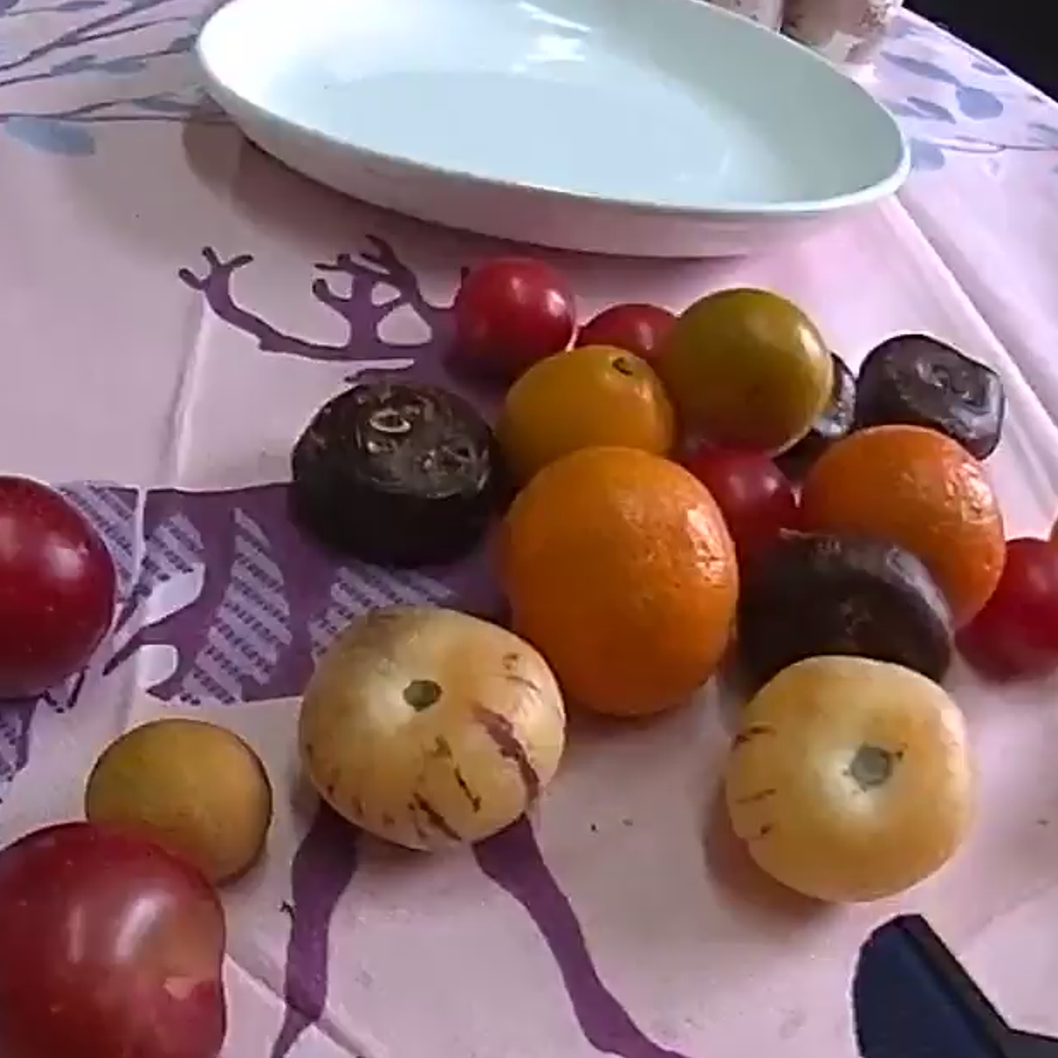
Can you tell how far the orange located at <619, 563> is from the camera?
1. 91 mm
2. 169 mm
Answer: 2
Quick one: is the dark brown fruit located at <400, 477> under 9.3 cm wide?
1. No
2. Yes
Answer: 2
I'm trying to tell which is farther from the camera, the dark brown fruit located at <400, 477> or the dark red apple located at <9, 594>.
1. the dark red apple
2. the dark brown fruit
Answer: 2
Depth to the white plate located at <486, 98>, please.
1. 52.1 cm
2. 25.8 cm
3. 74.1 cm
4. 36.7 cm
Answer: 4
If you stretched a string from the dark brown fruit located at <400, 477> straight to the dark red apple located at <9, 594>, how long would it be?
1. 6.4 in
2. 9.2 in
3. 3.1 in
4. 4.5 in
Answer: 3
